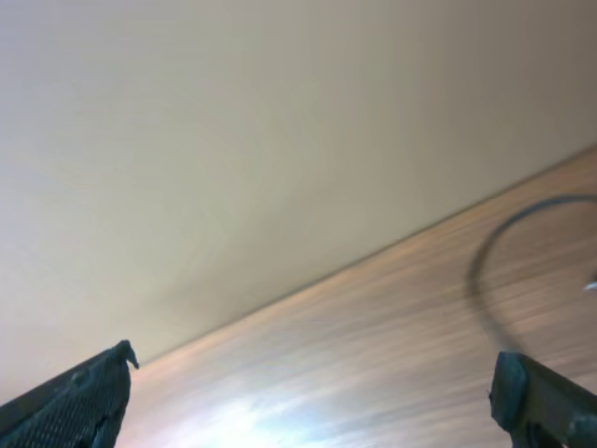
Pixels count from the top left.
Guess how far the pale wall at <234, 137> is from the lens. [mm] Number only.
444
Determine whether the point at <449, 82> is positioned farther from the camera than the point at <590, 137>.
no
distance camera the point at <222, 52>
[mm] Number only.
373
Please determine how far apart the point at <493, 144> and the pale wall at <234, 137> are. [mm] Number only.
315
